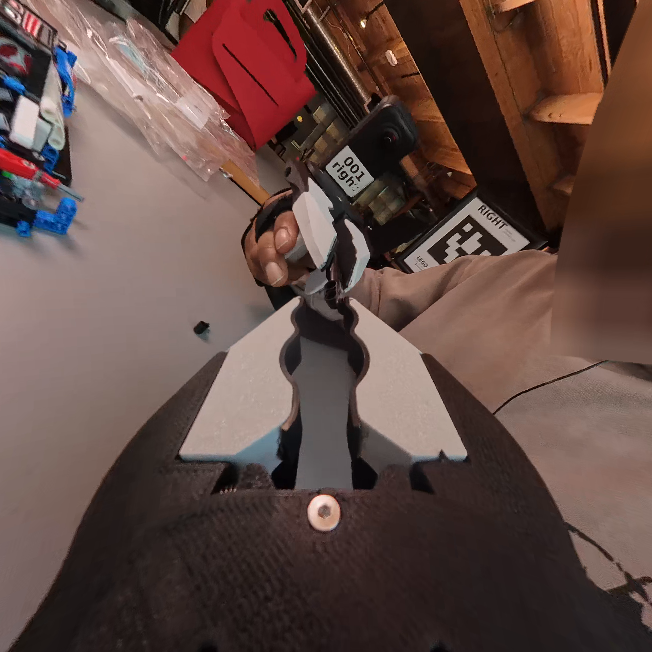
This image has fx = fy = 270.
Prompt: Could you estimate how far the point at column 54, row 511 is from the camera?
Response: ~10.3 cm

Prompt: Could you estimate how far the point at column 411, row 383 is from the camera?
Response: ~8.3 cm

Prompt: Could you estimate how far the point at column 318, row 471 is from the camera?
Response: ~21.7 cm

